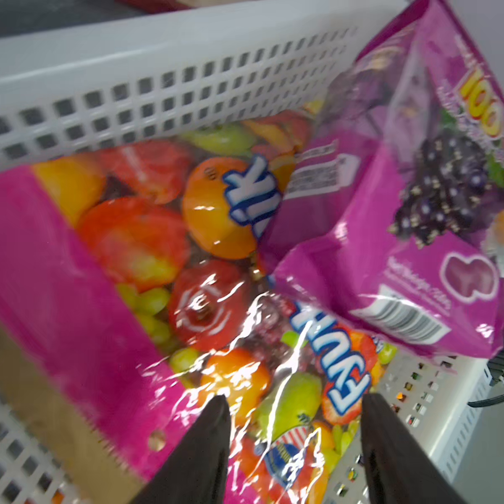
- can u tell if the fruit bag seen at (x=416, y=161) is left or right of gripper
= right
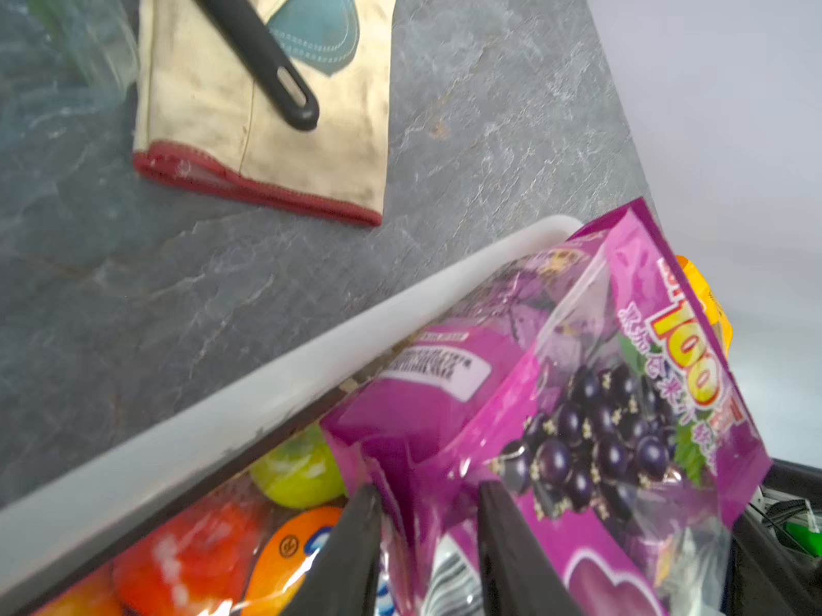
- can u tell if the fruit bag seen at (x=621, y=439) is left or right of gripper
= right
